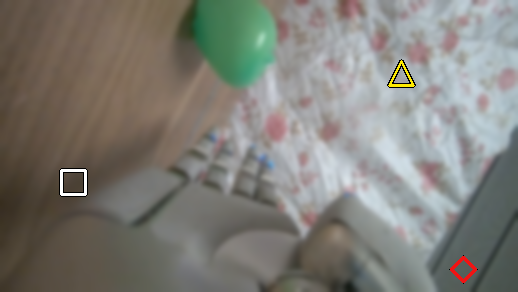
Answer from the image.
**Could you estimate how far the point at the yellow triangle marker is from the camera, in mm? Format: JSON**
{"estimate_mm": 556}

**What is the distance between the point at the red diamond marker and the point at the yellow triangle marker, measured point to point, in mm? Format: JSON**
{"estimate_mm": 1405}

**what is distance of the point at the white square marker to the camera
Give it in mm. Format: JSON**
{"estimate_mm": 127}

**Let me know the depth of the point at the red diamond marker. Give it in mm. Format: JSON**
{"estimate_mm": 1172}

